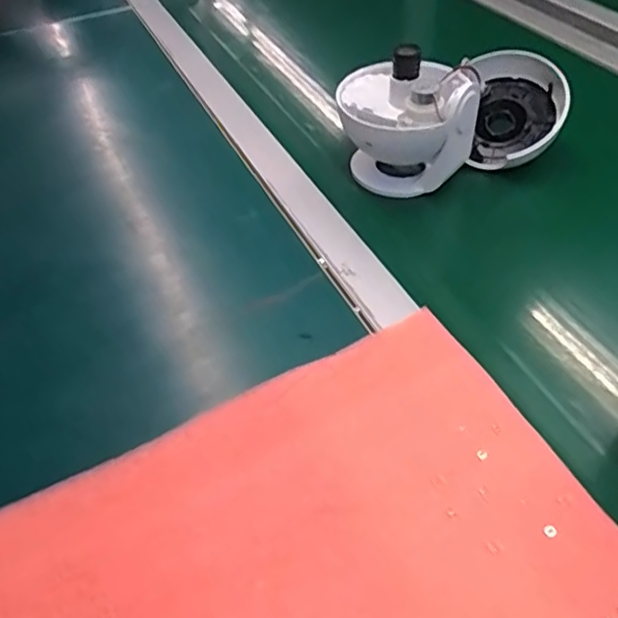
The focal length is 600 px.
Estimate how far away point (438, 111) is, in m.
0.494
